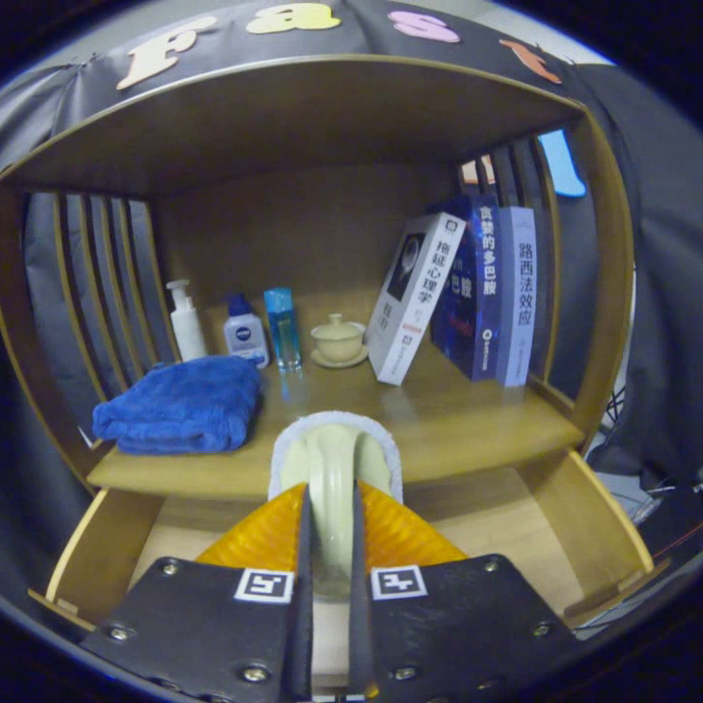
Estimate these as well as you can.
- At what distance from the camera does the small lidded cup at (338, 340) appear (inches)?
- Approximately 17.3 inches
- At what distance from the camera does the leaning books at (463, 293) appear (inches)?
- Approximately 15.1 inches
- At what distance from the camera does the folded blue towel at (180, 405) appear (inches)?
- Approximately 11.4 inches
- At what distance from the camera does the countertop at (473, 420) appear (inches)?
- Approximately 12.5 inches
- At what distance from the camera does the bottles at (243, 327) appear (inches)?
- Approximately 18.4 inches
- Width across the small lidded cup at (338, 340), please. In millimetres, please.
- Approximately 72 millimetres
